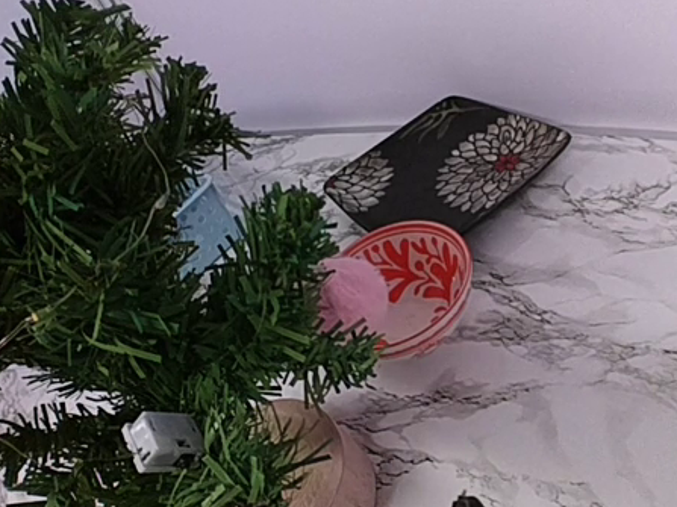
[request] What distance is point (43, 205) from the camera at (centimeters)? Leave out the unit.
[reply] 12.9
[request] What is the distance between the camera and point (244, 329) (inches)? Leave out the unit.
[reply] 6.7
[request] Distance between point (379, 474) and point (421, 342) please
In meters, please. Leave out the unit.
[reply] 0.091
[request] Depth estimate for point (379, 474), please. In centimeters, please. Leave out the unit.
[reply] 31.4
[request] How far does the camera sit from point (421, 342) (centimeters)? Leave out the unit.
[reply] 31.1
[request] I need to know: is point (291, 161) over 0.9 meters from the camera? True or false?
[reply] false
